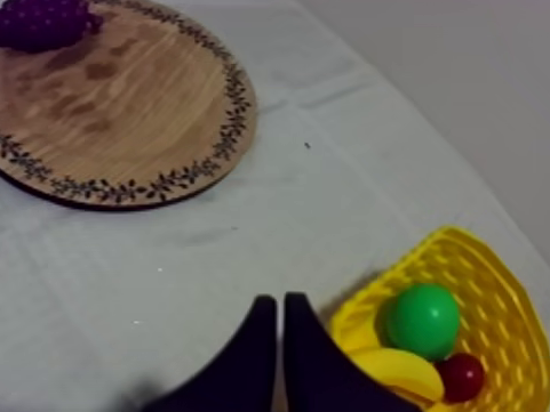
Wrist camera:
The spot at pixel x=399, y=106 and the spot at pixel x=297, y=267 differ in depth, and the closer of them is the spot at pixel x=297, y=267.
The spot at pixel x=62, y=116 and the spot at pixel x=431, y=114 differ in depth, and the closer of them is the spot at pixel x=62, y=116.
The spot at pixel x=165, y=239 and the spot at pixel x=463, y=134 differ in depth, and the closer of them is the spot at pixel x=165, y=239.
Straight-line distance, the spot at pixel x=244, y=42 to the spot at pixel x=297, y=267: twelve inches.
